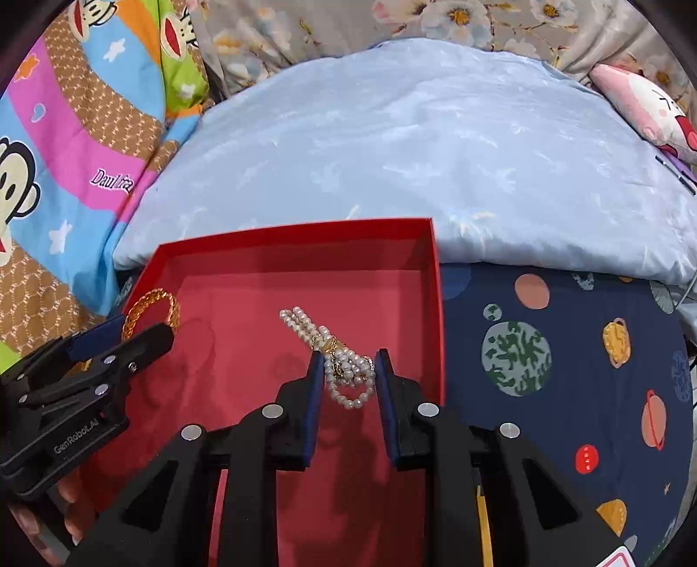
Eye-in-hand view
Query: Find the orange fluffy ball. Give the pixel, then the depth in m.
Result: not in the image
